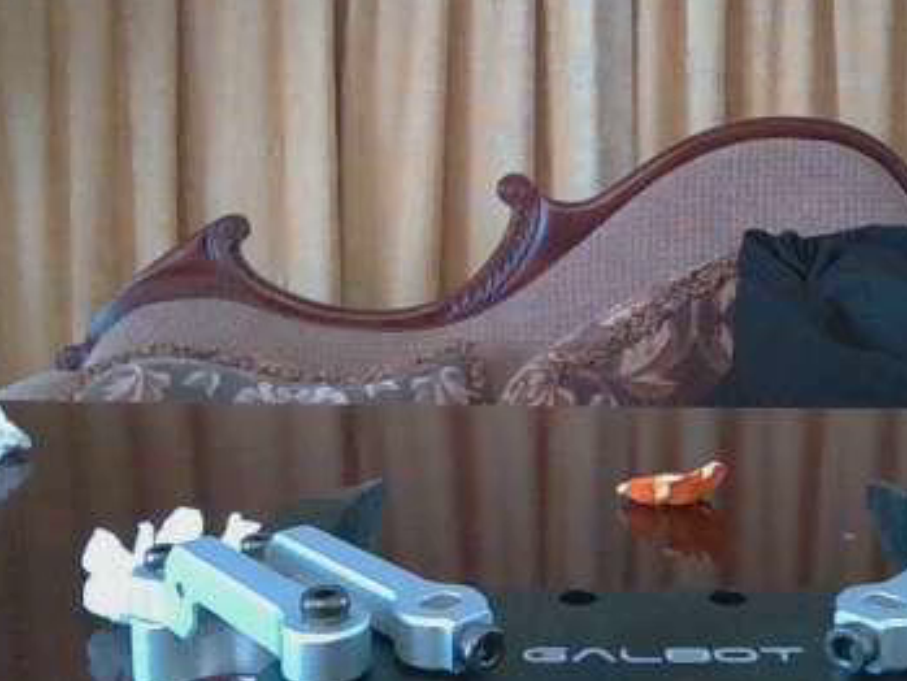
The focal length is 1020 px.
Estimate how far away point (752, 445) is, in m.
0.66
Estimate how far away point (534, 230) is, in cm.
193.8
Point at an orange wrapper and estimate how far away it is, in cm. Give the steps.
Location: (669, 487)
Opposite edges: (626, 498), (726, 478)
Apparent span = sqrt((726 - 626)^2 + (498 - 478)^2) = 102 px
Actual span: about 5.5 cm
Depth = focal length * actual span / apparent span = 1020 * 5.5 / 102 = 55.0 cm
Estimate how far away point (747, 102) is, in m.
2.43
